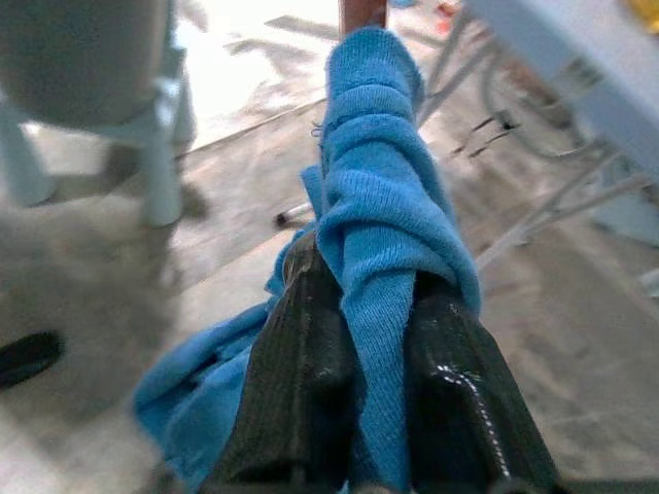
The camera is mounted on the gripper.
From where the picture was taken, the point at (383, 74) is about 3.9 inches away.
Weighing the point at (64, 273) against the point at (383, 51) for camera distance, the nearer is the point at (383, 51).
Of the point at (168, 181) and the point at (26, 477), the camera is farther from the point at (168, 181).
In camera coordinates, the point at (42, 153) has a depth of 35.6 inches.
The distance from the camera to the point at (202, 272) is 35.3 inches.
